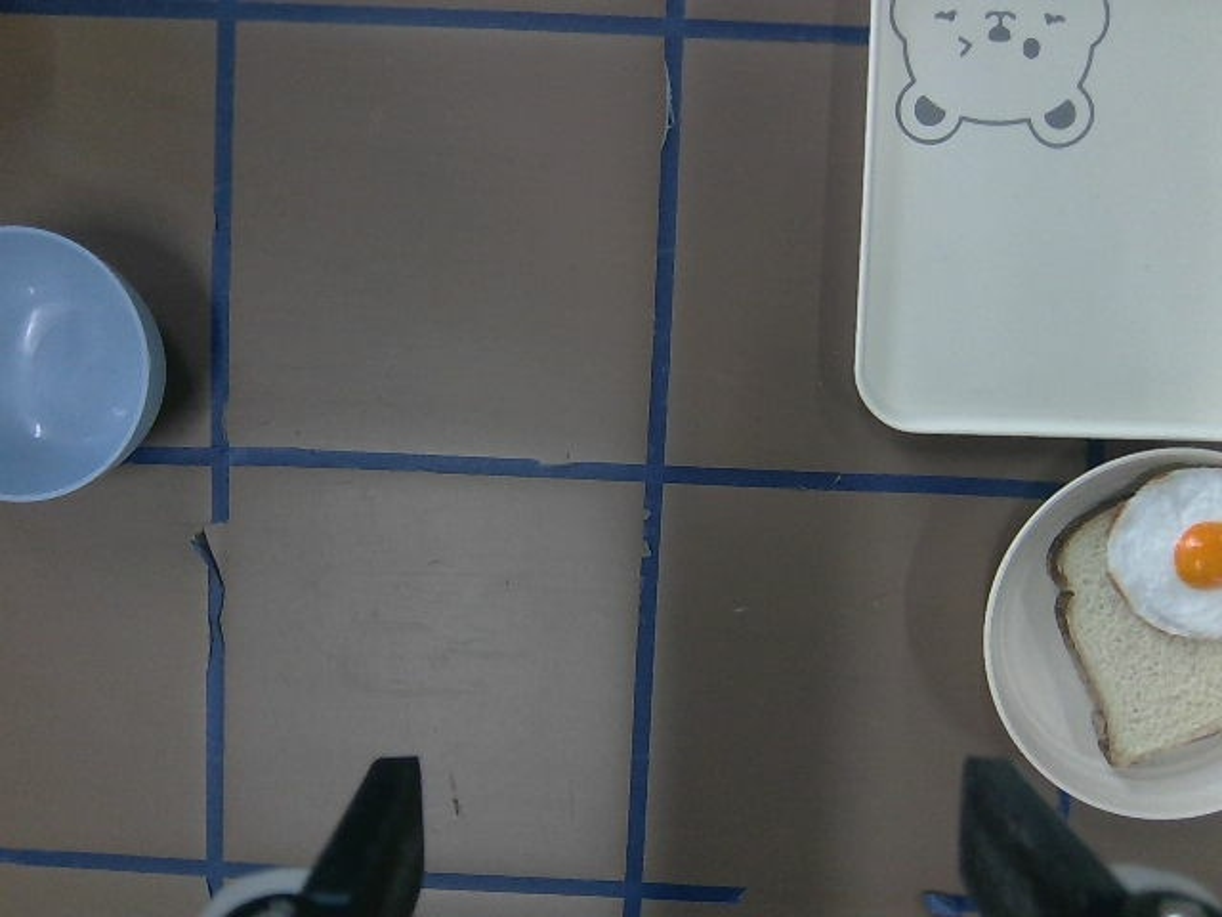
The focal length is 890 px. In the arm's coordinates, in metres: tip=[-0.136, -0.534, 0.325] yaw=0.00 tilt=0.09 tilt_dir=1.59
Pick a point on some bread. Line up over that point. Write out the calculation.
Bread: pixel (1152, 679)
Going straight down, the gripper lands at: (645, 550)
Error right in the image ~ 0.271 m
Error up in the image ~ -0.071 m
Image right, in the arm's axes = (cos(yaw), sin(yaw)) = (cos(0.00), sin(0.00)) = (1.000, 0.000)
Image up, in the arm's axes = (-sin(yaw), cos(yaw)) = (0.000, 1.000)
Move = error right * image right + error up * image up = 0.271 * (1.000, 0.000) + (-0.071) * (0.000, 1.000) = (0.271, -0.071) m
Goal = tip + move = (-0.136, -0.534) + (0.271, -0.071) = (0.135, -0.605) m
Distance to move = sqrt(0.271**2 + (-0.071)**2) = 0.280 m
Lined up before the move (within 0.02 m)? 0.280 >= 0.02, so no
